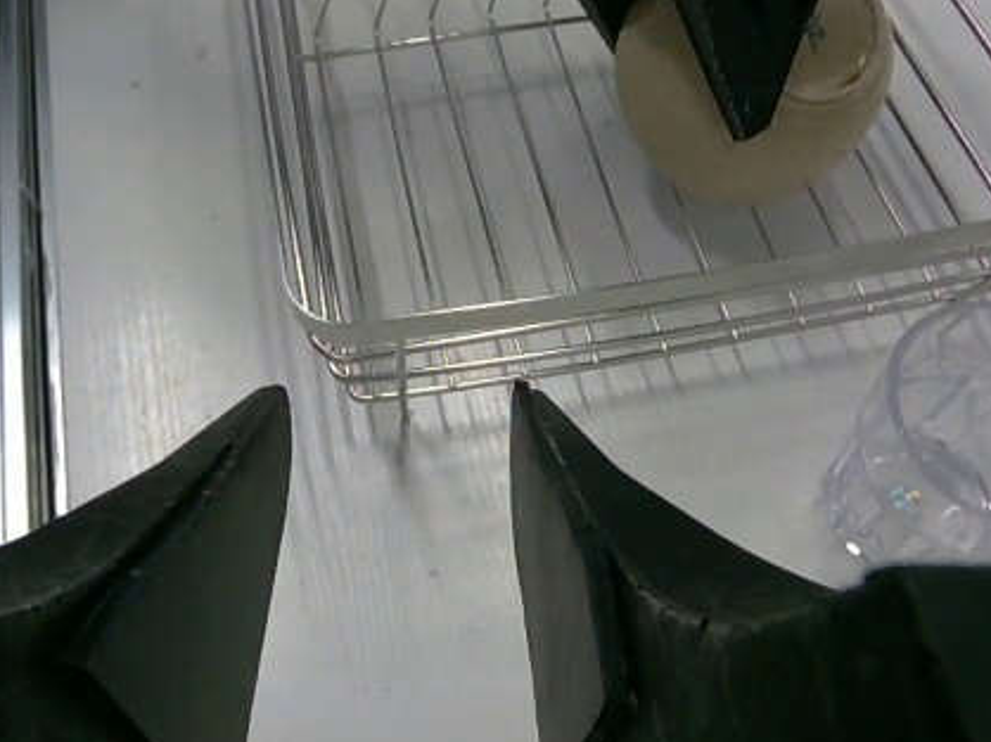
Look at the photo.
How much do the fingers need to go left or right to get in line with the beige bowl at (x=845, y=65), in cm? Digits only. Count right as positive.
16.5

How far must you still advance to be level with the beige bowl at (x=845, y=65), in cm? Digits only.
22.0

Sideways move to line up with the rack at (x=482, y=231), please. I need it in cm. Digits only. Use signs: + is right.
2.9

